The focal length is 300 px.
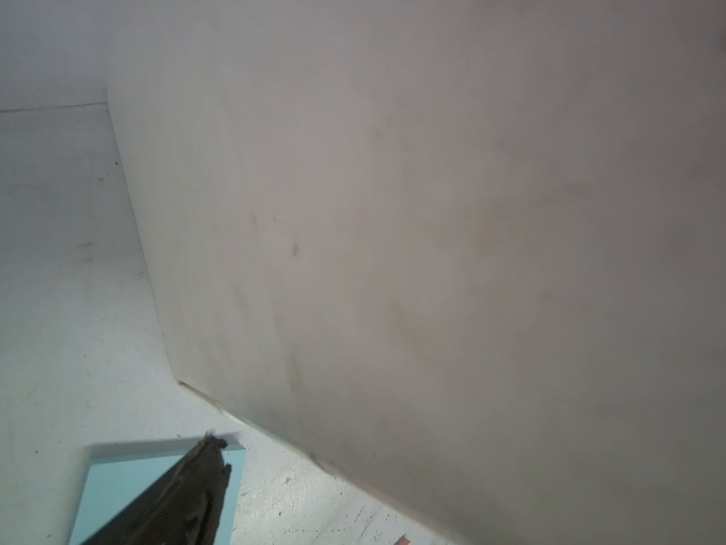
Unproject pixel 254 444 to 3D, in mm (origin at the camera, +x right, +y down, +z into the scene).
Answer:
(-75, 111, 211)

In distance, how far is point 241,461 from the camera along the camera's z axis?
196mm

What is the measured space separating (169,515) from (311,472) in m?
0.195

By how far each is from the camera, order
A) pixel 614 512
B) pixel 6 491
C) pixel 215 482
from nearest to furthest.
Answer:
pixel 614 512, pixel 215 482, pixel 6 491

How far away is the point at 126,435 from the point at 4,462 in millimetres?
43

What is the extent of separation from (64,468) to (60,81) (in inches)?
7.32

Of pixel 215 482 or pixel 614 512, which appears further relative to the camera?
pixel 215 482

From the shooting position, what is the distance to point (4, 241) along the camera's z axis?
0.473 feet

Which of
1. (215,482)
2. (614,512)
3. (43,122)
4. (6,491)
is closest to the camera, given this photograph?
(614,512)

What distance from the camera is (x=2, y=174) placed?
0.480 ft

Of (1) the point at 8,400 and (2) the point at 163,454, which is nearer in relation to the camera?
(1) the point at 8,400

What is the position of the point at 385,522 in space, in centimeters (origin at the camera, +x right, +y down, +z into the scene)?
(2.1, 21.9, 28.4)

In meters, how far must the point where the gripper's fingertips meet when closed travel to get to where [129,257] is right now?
0.167

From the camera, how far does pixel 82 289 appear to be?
16.0cm

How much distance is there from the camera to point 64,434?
15.0cm

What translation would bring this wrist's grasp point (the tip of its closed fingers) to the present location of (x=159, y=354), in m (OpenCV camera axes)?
(-0.120, -0.006, 0.084)

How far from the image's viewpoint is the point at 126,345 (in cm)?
17.0

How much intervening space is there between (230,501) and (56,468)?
0.089m

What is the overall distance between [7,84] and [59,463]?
174 mm

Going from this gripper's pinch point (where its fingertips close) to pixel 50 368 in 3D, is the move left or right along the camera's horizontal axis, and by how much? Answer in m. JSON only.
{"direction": "left", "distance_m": 0.153}

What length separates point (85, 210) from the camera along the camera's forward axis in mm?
165

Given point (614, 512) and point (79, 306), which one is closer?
point (614, 512)

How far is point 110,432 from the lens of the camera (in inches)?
6.36

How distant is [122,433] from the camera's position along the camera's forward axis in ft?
0.541

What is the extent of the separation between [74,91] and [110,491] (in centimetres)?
19.9

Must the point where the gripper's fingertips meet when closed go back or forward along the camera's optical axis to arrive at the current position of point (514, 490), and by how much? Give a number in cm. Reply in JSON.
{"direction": "back", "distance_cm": 3.3}

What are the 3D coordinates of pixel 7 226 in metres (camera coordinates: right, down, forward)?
(-0.168, -0.020, 0.145)
